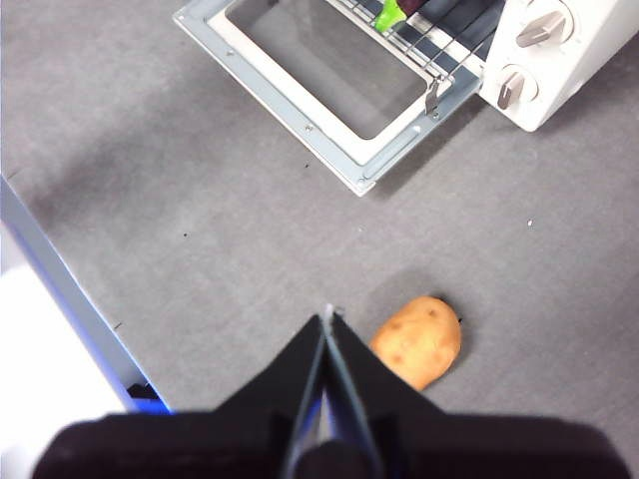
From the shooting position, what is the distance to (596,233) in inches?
16.60

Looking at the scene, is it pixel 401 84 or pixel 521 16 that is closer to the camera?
pixel 521 16

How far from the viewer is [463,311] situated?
0.417 meters

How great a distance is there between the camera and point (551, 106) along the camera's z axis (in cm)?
38.8

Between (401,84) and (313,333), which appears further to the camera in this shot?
(401,84)

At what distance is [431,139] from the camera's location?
467mm

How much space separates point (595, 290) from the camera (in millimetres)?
408

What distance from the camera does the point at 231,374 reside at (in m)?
0.424

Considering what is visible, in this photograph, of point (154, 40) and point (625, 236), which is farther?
point (154, 40)

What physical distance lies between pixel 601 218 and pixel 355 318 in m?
0.249

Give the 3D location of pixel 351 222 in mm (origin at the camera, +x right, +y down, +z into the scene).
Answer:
(25, -16, 453)

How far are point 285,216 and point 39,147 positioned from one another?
299 mm

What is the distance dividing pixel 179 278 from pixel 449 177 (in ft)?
0.956

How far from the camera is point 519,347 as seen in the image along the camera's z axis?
1.323 feet

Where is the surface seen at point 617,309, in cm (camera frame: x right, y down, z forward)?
(25.8, 6.4, 40.3)

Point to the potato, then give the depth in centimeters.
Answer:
[416, 341], 36.0 centimeters

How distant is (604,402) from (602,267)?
118mm

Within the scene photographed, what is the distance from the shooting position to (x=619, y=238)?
418 mm
